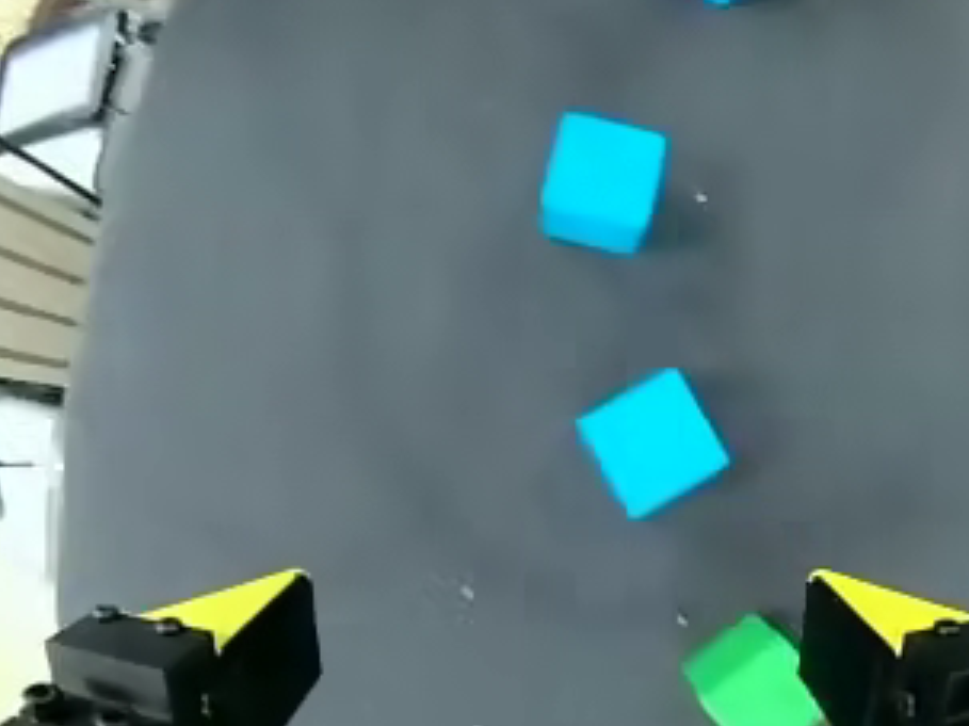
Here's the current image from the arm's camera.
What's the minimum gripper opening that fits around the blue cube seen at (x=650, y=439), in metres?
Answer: About 0.031 metres.
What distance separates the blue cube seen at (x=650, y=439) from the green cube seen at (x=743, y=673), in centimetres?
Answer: About 7.1 centimetres.
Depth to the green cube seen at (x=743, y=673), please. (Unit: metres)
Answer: About 0.166 metres.
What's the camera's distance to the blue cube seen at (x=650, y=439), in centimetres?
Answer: About 17.9 centimetres.
